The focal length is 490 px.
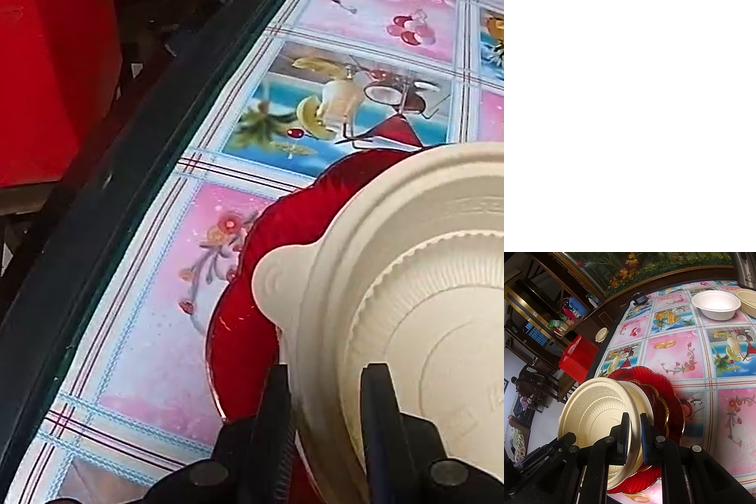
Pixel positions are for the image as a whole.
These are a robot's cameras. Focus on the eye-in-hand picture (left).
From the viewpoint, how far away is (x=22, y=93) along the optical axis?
49.2 cm

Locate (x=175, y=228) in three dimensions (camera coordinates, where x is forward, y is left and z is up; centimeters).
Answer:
(23.9, 3.8, 1.1)

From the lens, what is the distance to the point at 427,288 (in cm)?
15.6

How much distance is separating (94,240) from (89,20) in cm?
39.3

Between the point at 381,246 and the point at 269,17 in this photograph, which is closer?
the point at 381,246

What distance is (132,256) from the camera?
23.0 centimetres

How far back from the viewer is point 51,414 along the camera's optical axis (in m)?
0.185

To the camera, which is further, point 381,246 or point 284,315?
point 381,246

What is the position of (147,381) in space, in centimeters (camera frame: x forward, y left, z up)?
(19.5, 4.4, -5.2)

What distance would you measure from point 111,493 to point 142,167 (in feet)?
0.543

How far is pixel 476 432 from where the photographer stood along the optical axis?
14.1 cm

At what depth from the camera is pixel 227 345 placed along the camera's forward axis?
157 mm

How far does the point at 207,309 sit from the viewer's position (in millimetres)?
215

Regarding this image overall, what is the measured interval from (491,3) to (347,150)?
0.932 ft

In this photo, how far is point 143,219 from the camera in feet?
0.792

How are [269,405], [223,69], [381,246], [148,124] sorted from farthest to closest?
[223,69], [148,124], [381,246], [269,405]

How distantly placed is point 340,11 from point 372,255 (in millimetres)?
301
